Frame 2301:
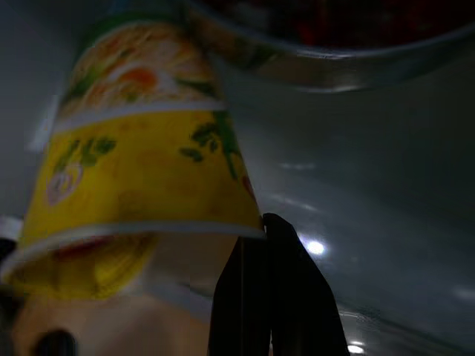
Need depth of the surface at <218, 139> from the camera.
Around 8.9 cm.
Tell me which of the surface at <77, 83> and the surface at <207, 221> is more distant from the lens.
The surface at <77, 83>, by depth.
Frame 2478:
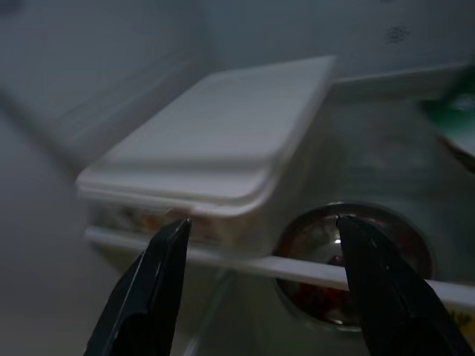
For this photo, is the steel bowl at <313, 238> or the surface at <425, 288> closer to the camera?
The nearer one is the surface at <425, 288>.
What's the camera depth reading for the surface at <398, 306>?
Maybe 7.0 cm.
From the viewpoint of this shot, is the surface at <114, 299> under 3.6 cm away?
nope
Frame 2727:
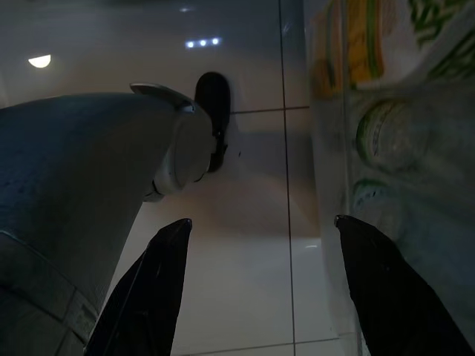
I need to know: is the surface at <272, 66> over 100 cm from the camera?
nope
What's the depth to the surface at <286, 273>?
The camera is 68.2 cm from the surface at <286, 273>.
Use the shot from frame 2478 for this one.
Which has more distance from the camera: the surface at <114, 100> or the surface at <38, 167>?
The surface at <114, 100> is the more distant one.
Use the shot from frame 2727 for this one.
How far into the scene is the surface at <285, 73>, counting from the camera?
59.2 cm, roughly.
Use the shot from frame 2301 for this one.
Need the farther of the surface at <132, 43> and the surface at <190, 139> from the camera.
The surface at <132, 43> is deeper.
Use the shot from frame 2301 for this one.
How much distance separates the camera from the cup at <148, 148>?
It's 7.8 cm away.
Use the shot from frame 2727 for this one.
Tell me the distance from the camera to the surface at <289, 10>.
Maybe 56.6 cm.
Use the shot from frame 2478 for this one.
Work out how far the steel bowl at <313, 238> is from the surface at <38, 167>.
I get 32.1 cm.
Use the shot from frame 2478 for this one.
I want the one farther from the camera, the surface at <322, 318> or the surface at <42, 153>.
Farther: the surface at <322, 318>
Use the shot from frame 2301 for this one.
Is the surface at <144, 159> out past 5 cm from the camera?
yep
